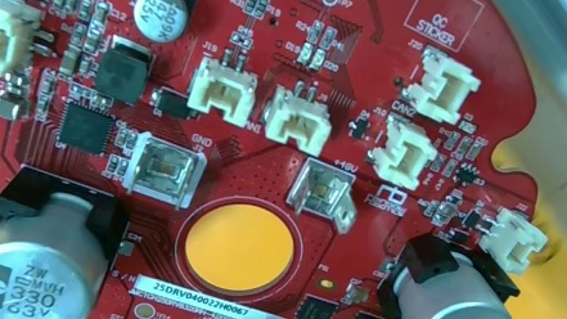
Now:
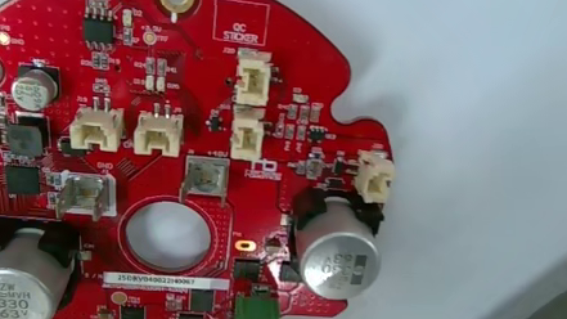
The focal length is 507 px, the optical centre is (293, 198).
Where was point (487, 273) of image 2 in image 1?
out of view
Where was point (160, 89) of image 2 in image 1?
moved
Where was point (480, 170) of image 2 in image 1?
out of view
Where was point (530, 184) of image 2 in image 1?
out of view
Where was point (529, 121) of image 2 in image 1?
out of view
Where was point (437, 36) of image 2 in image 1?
out of view
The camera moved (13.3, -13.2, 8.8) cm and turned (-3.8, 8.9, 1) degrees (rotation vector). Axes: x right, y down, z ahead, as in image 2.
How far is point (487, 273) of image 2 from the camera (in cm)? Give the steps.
Same point in image 1: out of view, so can't triangulate
Depth ≈ 13.0 cm
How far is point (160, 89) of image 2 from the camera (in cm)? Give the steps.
Same point in image 1: it moved, so can't triangulate
Depth ≈ 9.3 cm
